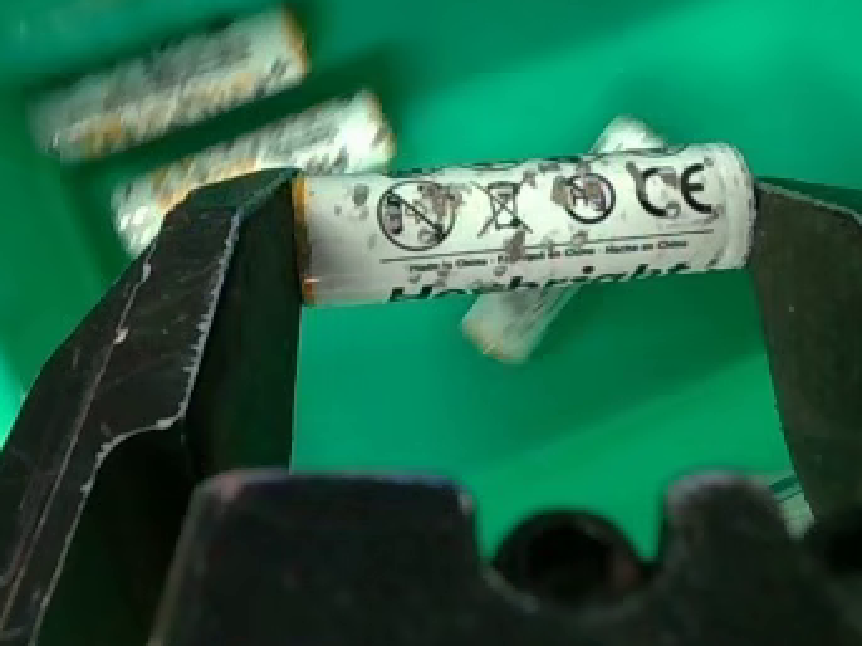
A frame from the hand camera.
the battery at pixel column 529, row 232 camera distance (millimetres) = 106
